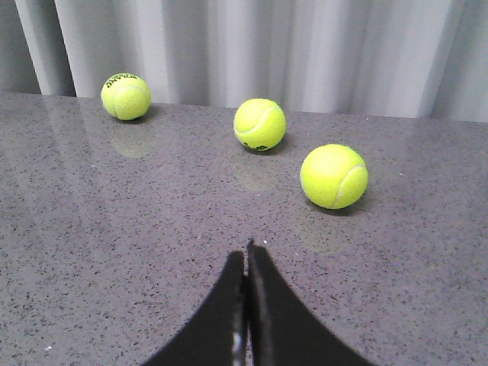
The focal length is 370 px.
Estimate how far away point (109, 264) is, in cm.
32.7
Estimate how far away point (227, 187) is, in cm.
42.4
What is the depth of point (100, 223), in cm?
37.2
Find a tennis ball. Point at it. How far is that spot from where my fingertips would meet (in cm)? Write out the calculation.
Where the fingertips would meet: at (251, 277), depth ~ 11.7 cm
Tennis ball: at (334, 171), depth ~ 36.0 cm
Forward = object depth - fingertip depth = 36.0 - 11.7 = 24.3 cm
Right of the fingertips ~ 8.6 cm
Down from the fingertips ~ -3.4 cm
Distance = sqrt(forward**2 + right**2 + down**2) = sqrt(24.3**2 + 8.6**2 + (-3.4)**2) = 26.0 cm
